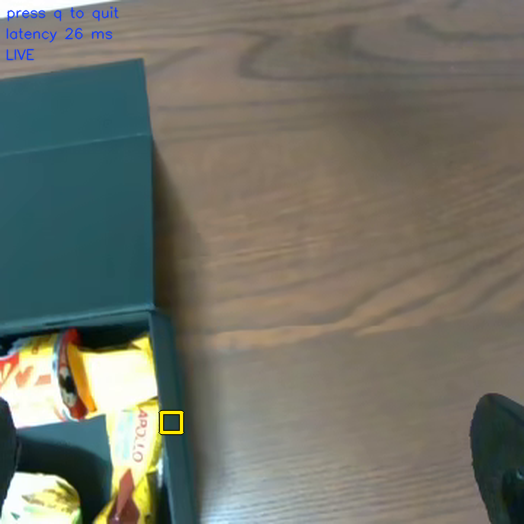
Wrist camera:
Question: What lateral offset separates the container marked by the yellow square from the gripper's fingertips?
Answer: Left: 4.9 cm

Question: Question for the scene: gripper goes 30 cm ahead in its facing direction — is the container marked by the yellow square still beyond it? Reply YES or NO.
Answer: NO

